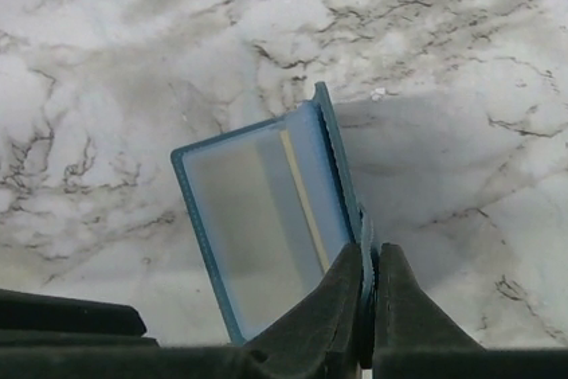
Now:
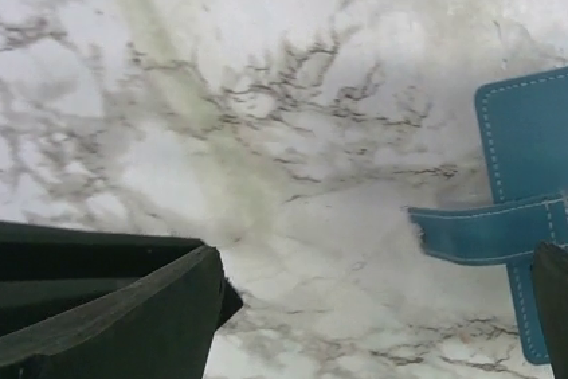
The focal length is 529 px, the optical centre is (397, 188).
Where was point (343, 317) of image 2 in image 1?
hidden
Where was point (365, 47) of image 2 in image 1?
[76, 127]
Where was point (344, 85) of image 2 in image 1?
[67, 164]
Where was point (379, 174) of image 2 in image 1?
[115, 235]
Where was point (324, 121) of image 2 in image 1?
[58, 201]
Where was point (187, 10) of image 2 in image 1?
out of view
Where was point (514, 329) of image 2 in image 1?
hidden
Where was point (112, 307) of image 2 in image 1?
on the gripper
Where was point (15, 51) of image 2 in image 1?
out of view
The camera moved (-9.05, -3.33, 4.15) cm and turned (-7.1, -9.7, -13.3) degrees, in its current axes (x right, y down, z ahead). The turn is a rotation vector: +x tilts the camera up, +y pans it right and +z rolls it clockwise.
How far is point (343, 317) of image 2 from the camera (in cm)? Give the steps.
In image 1: hidden, so can't triangulate
Estimated depth: about 28.7 cm
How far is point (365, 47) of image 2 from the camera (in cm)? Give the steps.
In image 1: (76, 127)
Lens distortion: small
Corrected for the turn = (76, 127) rotated by (7.1, 9.7, 13.3) degrees = (208, 8)
Disparity in x = 208 - 365 = -157 px
Pixels from centre = 208 - 397 = -189 px
Depth = (focal length * move right - pixels from centre * move ahead) / disparity = (529 * (-9.05) - (-189) * 4.15) / (-157) = (-4787.45 - (-784.35)) / (-157) = -4003.1 / (-157) = 25.5 cm
